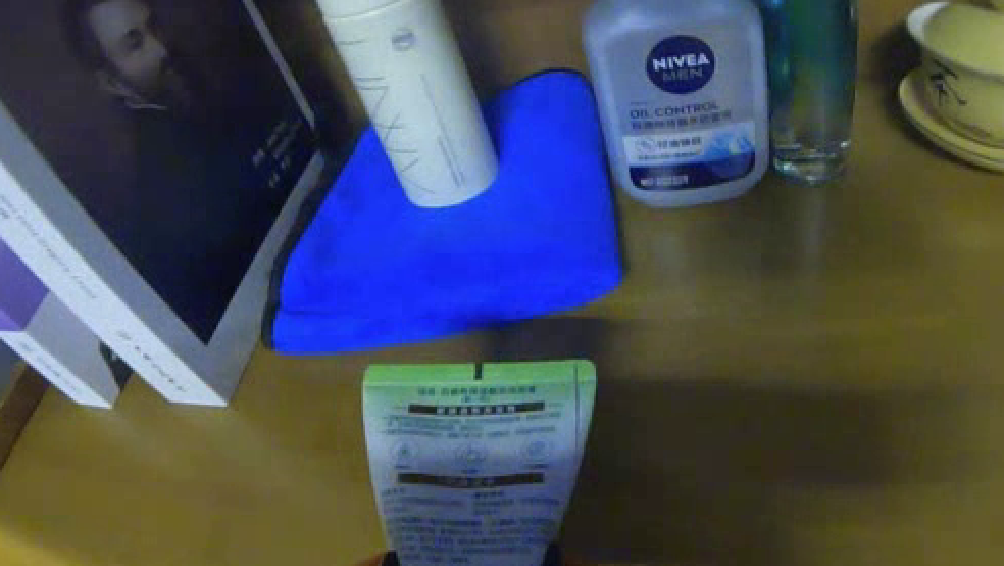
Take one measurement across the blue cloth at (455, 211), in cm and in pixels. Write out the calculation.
Physical size ≈ 12.7 cm
Edge pixels: (297, 244), (607, 181)
Size in pixels = √((607 - 297)² + (244 - 181)²) = 316 px
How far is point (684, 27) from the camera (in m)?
0.185
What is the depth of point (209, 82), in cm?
24.6
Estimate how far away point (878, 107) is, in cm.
26.3
